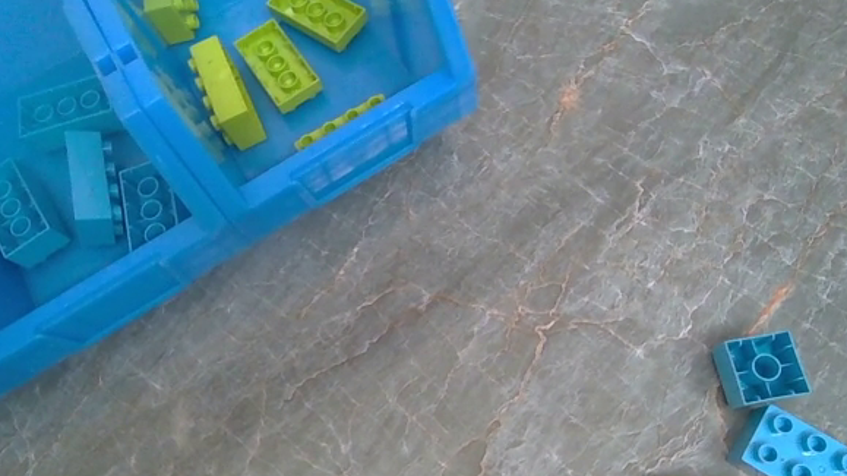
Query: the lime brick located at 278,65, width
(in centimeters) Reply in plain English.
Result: The lime brick located at 278,65 has a width of 3.3 centimeters.
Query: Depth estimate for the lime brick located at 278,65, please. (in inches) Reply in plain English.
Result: From the viewpoint of this photo, the lime brick located at 278,65 is 14.9 inches away.
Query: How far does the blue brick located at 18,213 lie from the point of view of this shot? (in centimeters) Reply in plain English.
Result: From where the picture was taken, the blue brick located at 18,213 is about 34.9 centimeters away.
